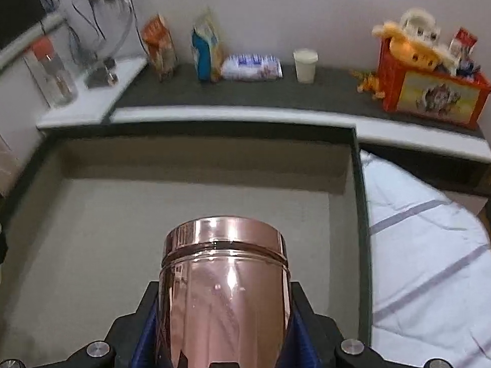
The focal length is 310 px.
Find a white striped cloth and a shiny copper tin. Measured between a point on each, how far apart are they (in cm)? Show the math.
White striped cloth: at (439, 271), depth ≈ 18.8 cm
Shiny copper tin: at (223, 301), depth ≈ 8.7 cm
Gap in the image plane ≈ 16.4 cm
Depth gap = 18.8 - 8.7 = 10.1 cm
Distance = √(gap in the image plane² + depth gap²) = √(16.4² + 10.1²) = 19.3 cm
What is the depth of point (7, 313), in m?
0.214
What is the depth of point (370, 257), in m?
0.154
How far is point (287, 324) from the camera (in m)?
0.091
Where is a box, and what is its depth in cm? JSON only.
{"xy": [128, 220], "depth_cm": 25.7}
